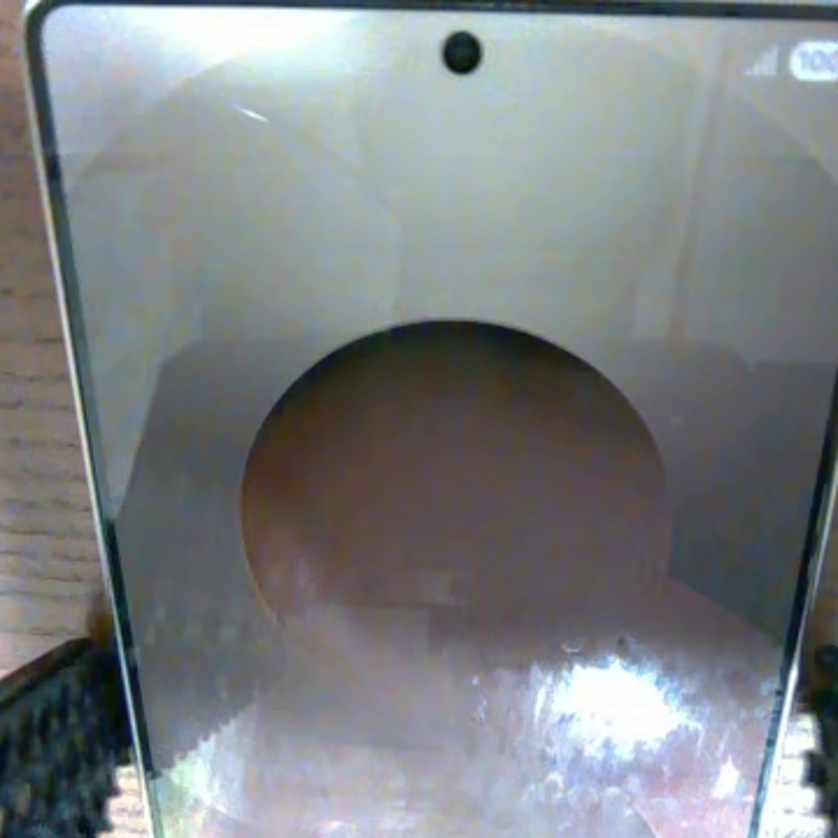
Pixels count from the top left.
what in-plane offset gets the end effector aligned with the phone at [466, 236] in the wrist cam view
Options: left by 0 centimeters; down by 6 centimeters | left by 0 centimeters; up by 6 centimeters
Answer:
left by 0 centimeters; up by 6 centimeters
